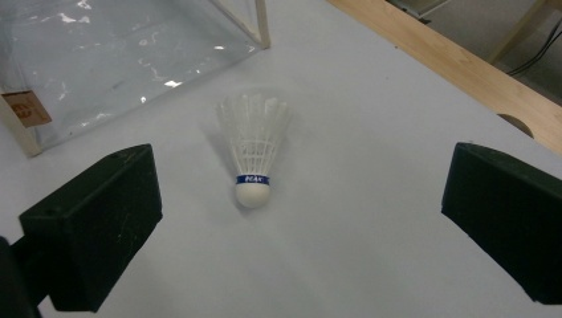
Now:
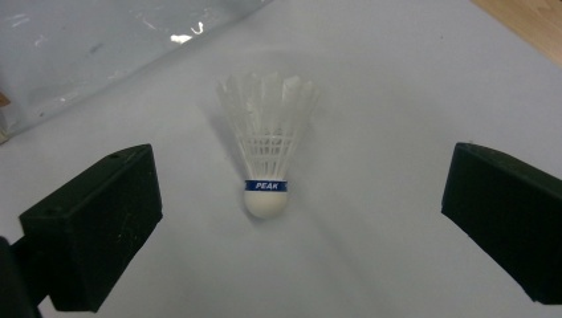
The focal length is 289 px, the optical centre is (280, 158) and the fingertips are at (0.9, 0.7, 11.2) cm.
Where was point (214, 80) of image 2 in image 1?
[211, 108]
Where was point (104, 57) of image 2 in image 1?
[123, 91]
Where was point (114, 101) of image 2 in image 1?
[131, 123]
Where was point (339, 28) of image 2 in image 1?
[309, 71]
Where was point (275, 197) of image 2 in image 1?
[260, 188]
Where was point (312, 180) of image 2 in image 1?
[290, 181]
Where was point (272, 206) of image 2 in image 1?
[258, 196]
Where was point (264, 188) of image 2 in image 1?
[251, 181]
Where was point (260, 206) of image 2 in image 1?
[248, 196]
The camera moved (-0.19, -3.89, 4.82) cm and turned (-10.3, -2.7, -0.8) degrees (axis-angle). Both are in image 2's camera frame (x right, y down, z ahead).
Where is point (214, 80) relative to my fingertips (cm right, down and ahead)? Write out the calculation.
Same point in image 1: (211, 108)
Lens distortion: small
With the camera's turn undone = (211, 108) rotated by (10.3, 2.7, 0.8) degrees = (223, 52)
Disparity in y = 52 − 80 = -28 px
Pixels from centre = 52 − 158 = -106 px
Depth = (focal length × move down − pixels from centre × move ahead) ÷ disparity = (289 × (-3.89) − (-106) × 4.82) ÷ (-28) = (-1124.21 − (-510.92)) ÷ (-28) = -613.29 ÷ (-28) = 21.9 cm
Right of the camera = (x − centre x) × depth ÷ focal length = (214 − 280) × 21.9 ÷ 289 = -5.0 cm
Down from the camera = (y − centre y) × depth ÷ focal length = (80 − 158) × 21.9 ÷ 289 = -5.9 cm
From the fingertips = (right, down, depth) − fingertips = (-5.0, -5.9, 21.9) − (0.9, 0.7, 11.2) = (-5.9, -6.6, 10.7) cm
Between the fingers? no
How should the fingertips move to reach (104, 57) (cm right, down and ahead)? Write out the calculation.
Same point in image 1: (123, 91)
Lens distortion: small
With the camera's turn undone = (123, 91) rotated by (10.3, 2.7, 0.8) degrees = (133, 33)
Disparity in x = 133 − 104 = 29 px
Pixels from centre = 133 − 280 = -147 px
Depth = (focal length × move right − pixels from centre × move ahead) ÷ disparity = (289 × (-0.19) − (-147) × 4.82) ÷ 29 = (-54.91 − (-708.54)) ÷ 29 = 653.63 ÷ 29 = 22.5 cm
Right of the camera ≈ -13.8 cm
Down from the camera ≈ -8.0 cm
From the fingertips = (right, down, depth) − fingertips = (-13.8, -8.0, 22.5) − (0.9, 0.7, 11.2) = (-14.7, -8.7, 11.3) cm
Between the fingers? no
